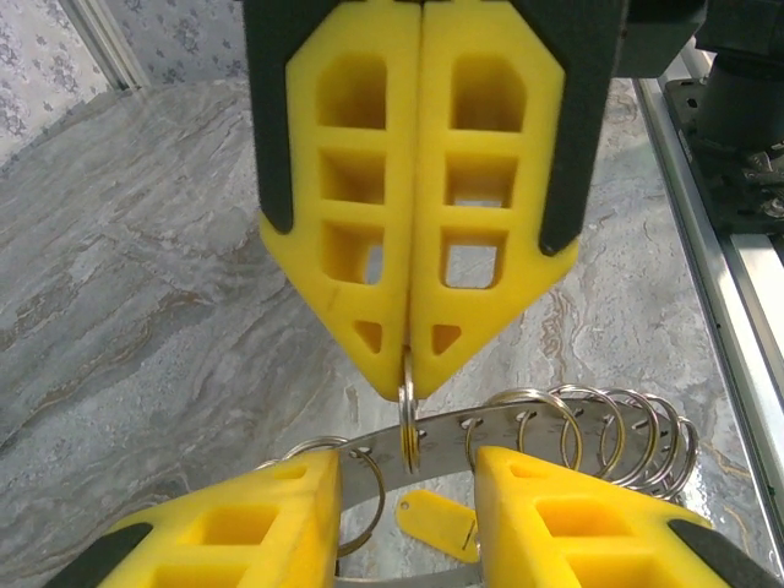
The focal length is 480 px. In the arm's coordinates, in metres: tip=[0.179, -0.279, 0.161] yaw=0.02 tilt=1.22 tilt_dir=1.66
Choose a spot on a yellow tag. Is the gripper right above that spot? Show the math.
Yellow tag: at (434, 520)
Spot straight below the gripper: (404, 475)
Error right in the picture ≈ -0.013 m, ignoring height (the point only appears right of the landing spot because of the viewpoint)
Error up in the picture ≈ 0.041 m, ignoring height (the point only appears below the landing spot because of the viewpoint)
Picture right, in the arm's axes = (cos(yaw), sin(yaw)) = (cos(0.02), sin(0.02)) = (1.000, 0.020)
Picture up, in the arm's axes = (-sin(yaw), cos(yaw)) = (-0.020, 1.000)
Move = error right × picture right + error up × picture up = -0.013 × (1.000, 0.020) + 0.041 × (-0.020, 1.000) = (-0.014, 0.041) m
New position = tip + move = (0.179, -0.279) + (-0.014, 0.041) = (0.165, -0.238) m
Length of the move = √((-0.014)² + 0.041²) = 0.043 m
Lined up (within 0.02 m)? 0.043 ≥ 0.02, so no
